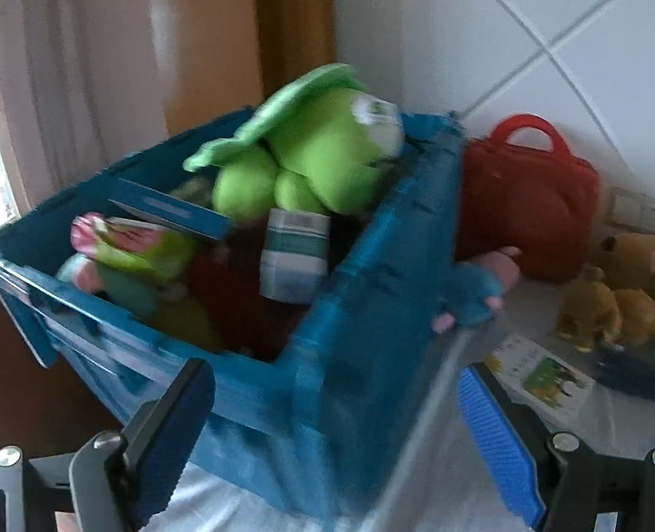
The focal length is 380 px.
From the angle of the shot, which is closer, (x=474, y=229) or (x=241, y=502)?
(x=241, y=502)

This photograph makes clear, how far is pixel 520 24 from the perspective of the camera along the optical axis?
534 millimetres

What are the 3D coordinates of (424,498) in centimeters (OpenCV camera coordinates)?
(10.4, 25.3, 34.6)

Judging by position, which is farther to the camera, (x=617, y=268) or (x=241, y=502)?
(x=617, y=268)

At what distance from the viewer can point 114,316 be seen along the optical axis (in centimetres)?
19.1

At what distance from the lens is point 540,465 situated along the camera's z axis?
0.064 metres

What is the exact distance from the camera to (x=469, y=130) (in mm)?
695

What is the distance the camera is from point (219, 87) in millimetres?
711

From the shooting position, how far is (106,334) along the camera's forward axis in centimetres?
19.5

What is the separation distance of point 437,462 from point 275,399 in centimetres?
32.8

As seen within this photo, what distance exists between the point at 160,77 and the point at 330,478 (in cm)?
89.6

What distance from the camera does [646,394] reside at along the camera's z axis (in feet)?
1.279

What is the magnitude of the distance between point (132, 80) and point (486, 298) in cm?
118.0

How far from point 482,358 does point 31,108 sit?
1295 millimetres

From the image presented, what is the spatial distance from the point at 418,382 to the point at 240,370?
0.383 meters

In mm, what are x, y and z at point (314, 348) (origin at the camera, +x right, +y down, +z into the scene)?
(-5, 33, 148)

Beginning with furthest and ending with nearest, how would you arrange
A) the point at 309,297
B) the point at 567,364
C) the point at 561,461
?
the point at 567,364 > the point at 309,297 > the point at 561,461

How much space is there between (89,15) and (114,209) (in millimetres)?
1082

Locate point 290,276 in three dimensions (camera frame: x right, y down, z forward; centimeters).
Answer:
(-2.5, 0.7, 25.2)

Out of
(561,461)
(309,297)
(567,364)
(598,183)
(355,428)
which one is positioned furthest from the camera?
(598,183)

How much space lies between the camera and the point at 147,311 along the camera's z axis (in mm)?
292

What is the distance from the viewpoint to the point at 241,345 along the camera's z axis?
31.2 centimetres

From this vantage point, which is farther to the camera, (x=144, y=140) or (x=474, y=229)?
(x=144, y=140)
